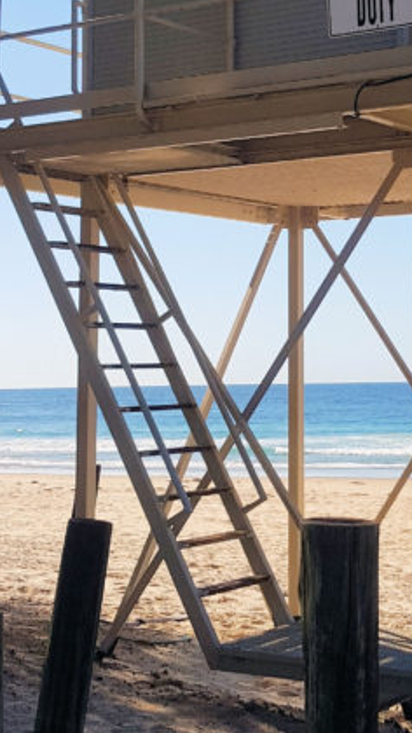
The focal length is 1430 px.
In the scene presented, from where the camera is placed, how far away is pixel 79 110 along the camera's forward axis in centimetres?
990

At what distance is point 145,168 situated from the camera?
36.1 ft

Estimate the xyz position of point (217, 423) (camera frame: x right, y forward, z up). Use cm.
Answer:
(41, 4975, -190)

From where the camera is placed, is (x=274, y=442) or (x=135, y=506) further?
(x=274, y=442)

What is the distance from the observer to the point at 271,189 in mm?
11996

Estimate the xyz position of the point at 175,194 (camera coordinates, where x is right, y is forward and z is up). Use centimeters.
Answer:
(-26, 1214, 146)

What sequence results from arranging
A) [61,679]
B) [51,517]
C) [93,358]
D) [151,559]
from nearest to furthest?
1. [61,679]
2. [93,358]
3. [151,559]
4. [51,517]

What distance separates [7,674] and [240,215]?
15.5 feet

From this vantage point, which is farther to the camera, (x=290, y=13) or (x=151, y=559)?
(x=151, y=559)

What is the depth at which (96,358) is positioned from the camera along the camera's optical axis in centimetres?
1033

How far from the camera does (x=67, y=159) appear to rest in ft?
34.8

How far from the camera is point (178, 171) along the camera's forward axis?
11.1m

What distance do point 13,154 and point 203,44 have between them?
5.31ft

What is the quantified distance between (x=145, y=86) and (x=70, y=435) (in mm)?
62384

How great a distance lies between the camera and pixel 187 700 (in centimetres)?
998

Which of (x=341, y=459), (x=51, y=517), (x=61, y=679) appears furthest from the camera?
(x=341, y=459)

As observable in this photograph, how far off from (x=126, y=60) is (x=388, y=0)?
289cm

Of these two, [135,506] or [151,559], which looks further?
[135,506]

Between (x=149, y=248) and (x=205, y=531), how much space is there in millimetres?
14839

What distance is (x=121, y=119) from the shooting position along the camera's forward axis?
9.63 m

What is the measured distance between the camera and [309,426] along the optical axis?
237 ft

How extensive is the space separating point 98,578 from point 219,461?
310 centimetres

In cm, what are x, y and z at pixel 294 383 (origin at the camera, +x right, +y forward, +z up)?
(81, 1321, -15)
